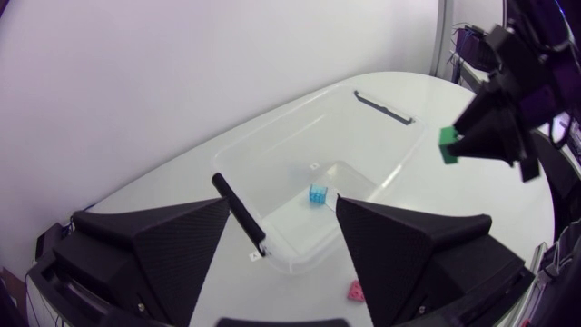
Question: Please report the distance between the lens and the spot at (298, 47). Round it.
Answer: In this image, the depth of the spot at (298, 47) is roughly 57 cm.

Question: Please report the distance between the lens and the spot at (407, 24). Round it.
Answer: In this image, the depth of the spot at (407, 24) is roughly 75 cm.

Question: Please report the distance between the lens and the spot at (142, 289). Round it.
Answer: In this image, the depth of the spot at (142, 289) is roughly 4 cm.

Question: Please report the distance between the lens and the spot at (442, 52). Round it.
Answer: In this image, the depth of the spot at (442, 52) is roughly 62 cm.

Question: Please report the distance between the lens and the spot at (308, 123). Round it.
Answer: In this image, the depth of the spot at (308, 123) is roughly 34 cm.

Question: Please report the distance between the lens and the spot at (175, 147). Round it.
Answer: In this image, the depth of the spot at (175, 147) is roughly 55 cm.

